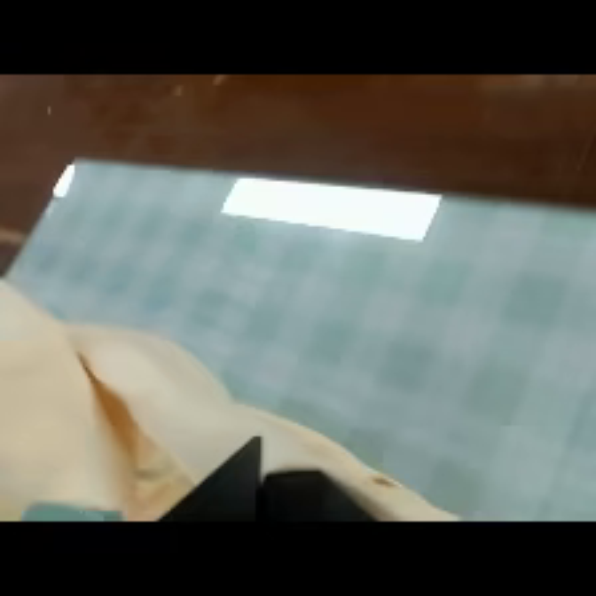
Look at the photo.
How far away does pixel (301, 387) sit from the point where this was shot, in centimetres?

53.3

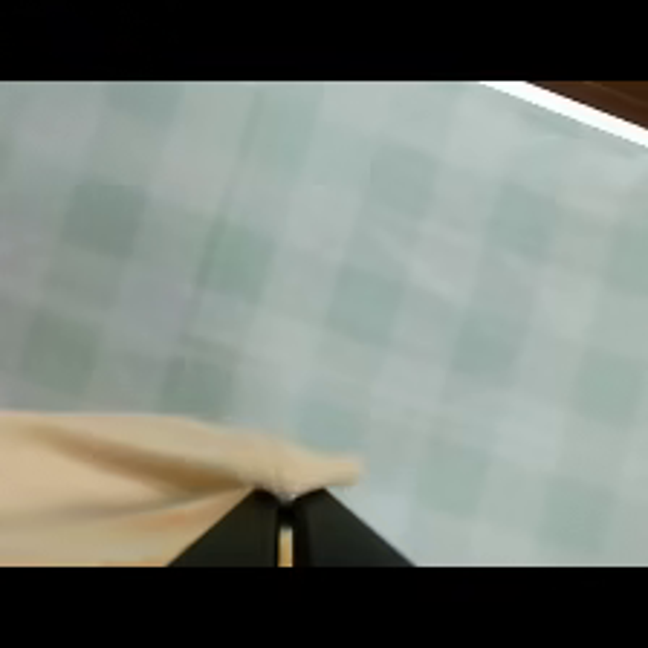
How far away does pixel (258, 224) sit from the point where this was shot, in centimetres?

39.4

